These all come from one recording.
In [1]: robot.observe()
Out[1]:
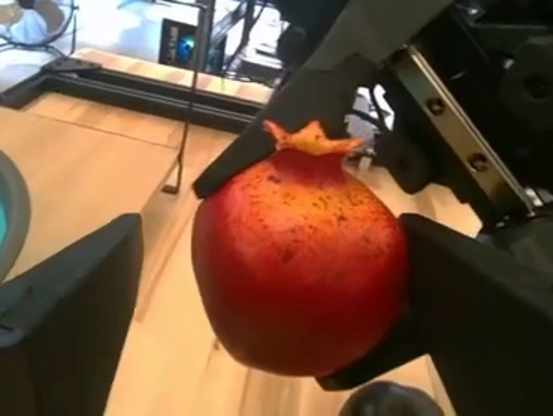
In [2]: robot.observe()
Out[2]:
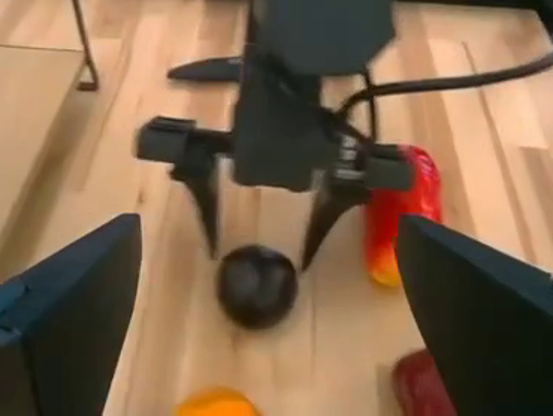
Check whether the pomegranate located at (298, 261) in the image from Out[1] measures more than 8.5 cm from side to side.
no
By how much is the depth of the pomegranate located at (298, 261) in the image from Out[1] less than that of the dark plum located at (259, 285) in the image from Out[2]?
23.3 cm
